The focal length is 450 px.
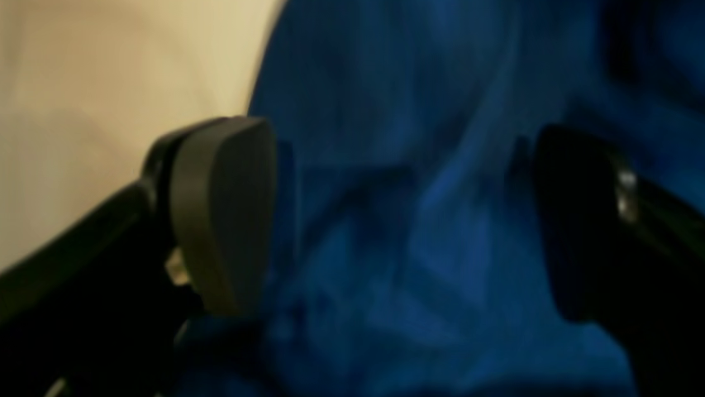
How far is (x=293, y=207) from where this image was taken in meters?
0.155

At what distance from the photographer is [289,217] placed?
0.512 ft

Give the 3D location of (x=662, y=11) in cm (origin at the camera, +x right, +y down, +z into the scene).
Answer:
(8.8, -5.3, 11.9)

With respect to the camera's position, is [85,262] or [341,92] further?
[341,92]

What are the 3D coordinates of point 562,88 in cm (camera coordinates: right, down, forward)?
(6.4, -3.4, 13.1)

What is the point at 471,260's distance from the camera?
0.145 metres

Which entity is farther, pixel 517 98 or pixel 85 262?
pixel 517 98

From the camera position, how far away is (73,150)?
0.597 ft

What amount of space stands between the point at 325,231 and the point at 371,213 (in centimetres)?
1.7

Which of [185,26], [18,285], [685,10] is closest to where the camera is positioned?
[18,285]

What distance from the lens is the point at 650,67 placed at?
0.406 feet

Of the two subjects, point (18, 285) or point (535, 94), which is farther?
point (535, 94)

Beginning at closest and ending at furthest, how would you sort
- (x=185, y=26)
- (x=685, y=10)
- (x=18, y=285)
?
(x=18, y=285), (x=685, y=10), (x=185, y=26)

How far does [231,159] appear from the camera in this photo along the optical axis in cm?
8.5

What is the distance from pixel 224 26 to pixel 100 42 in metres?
0.050

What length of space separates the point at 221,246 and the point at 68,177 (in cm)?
13.5

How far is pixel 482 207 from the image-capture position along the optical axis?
141 millimetres

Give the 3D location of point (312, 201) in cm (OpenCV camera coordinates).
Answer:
(-1.3, 0.1, 15.4)

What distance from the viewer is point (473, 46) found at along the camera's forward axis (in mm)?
134

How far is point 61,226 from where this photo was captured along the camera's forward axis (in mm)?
188

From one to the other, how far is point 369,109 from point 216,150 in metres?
0.073

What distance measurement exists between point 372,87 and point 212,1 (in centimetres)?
6.3

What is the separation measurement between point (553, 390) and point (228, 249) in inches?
4.79
